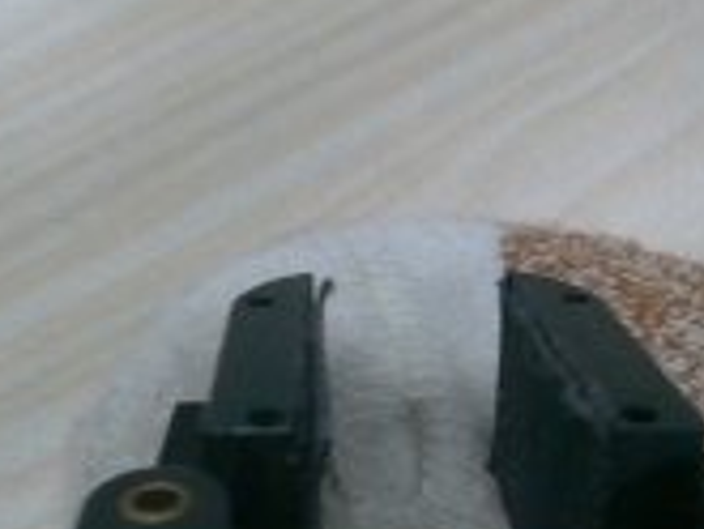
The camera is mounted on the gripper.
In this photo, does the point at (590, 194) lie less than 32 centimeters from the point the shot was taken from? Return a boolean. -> true
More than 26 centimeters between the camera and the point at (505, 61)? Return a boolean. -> false
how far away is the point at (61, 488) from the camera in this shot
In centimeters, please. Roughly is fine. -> approx. 14 centimeters
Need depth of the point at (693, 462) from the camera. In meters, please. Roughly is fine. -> approx. 0.07 meters
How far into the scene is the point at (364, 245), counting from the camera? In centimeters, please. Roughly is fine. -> approx. 14 centimeters
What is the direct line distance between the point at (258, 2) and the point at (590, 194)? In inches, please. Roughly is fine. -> approx. 3 inches
